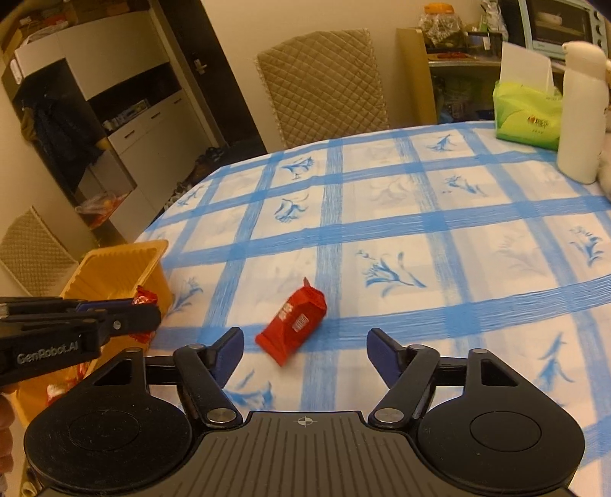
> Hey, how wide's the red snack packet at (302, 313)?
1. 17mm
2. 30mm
2.
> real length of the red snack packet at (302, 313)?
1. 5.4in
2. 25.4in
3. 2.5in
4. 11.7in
3.
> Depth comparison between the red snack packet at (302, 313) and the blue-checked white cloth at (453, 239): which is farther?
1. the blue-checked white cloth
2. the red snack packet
1.
